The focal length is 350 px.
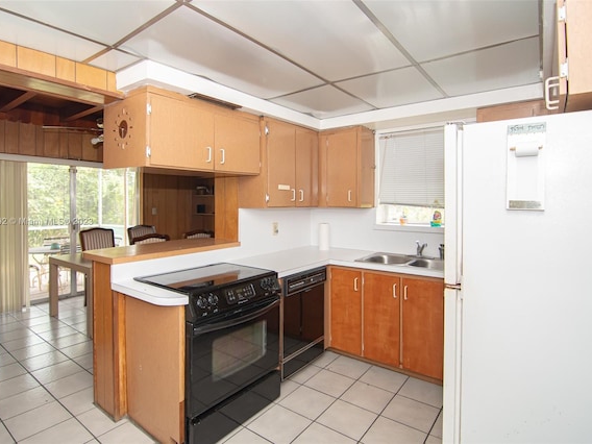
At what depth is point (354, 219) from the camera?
387 cm

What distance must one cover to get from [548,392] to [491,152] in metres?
1.02

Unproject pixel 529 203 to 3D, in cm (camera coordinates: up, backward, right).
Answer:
(8, -148, 97)

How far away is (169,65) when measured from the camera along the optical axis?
7.32 ft

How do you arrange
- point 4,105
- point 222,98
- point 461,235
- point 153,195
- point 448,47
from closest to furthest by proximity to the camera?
1. point 461,235
2. point 448,47
3. point 222,98
4. point 4,105
5. point 153,195

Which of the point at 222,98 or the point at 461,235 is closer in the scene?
the point at 461,235

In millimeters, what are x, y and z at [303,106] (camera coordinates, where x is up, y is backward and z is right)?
(1051, -3233, 71)

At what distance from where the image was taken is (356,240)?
3.85 metres

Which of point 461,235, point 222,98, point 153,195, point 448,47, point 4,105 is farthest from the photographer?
point 153,195

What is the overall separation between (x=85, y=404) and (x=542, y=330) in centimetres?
276

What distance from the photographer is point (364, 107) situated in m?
3.27

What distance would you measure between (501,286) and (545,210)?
1.20 ft

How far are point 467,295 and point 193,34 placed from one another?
74.4 inches

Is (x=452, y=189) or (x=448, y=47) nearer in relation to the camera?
(x=452, y=189)

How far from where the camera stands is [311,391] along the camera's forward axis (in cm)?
264

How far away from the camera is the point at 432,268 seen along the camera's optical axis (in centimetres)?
317

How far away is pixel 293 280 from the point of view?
277 cm

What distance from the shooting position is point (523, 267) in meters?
1.50

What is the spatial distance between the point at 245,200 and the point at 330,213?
1.25 metres

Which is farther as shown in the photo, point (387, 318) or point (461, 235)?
point (387, 318)

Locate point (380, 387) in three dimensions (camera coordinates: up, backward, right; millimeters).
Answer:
(-1266, -2719, 650)

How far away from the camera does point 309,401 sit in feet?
8.21

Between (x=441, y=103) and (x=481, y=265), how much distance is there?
6.12 feet
